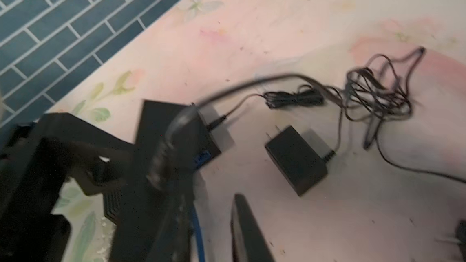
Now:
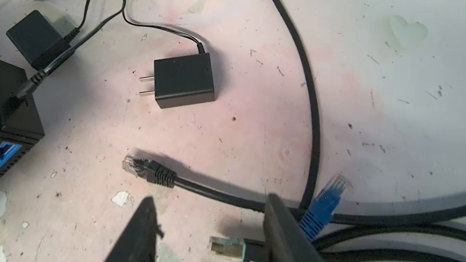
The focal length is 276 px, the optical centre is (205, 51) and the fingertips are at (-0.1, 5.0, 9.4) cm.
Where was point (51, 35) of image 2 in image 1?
[310, 156]
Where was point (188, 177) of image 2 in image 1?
out of view
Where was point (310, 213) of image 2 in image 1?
out of view
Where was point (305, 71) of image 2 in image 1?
out of view
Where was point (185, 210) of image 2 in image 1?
out of view
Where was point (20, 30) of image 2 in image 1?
[276, 145]
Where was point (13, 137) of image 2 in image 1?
out of view
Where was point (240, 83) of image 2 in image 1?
out of view
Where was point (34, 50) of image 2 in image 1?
[296, 170]
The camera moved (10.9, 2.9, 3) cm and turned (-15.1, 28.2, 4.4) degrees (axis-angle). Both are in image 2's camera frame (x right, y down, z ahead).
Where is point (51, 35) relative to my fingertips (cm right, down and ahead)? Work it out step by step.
Same point in image 1: (310, 156)
Lens distortion: small
With the camera's turn undone = (310, 156) rotated by (15.1, -28.2, -4.4) degrees = (171, 71)
Disparity in x = 171 - 51 = 120 px
Pixels from centre = 171 - 205 = -34 px
Depth = (focal length * move right - pixels from centre * move ahead) / disparity = (276 * 10.9 - (-34) * 3) / 120 = (3008.4 - (-102)) / 120 = 3110.4 / 120 = 25.9 cm
Right of the camera: about -14.6 cm
Down from the camera: about -1.4 cm
Offset = (right, down, depth) - fingertips = (-14.6, -1.4, 25.9) - (-0.1, 5.0, 9.4) = (-14.5, -6.4, 16.5) cm
Between the fingers? no
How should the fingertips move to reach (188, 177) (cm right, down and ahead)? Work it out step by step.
Same point in image 1: out of view, so can't triangulate
Depth: about 21.8 cm
Right of the camera: about -1.4 cm
Down from the camera: about 9.3 cm
Offset = (right, down, depth) - fingertips = (-1.4, 9.3, 21.8) - (-0.1, 5.0, 9.4) = (-1.3, 4.3, 12.4) cm
Between the fingers? no
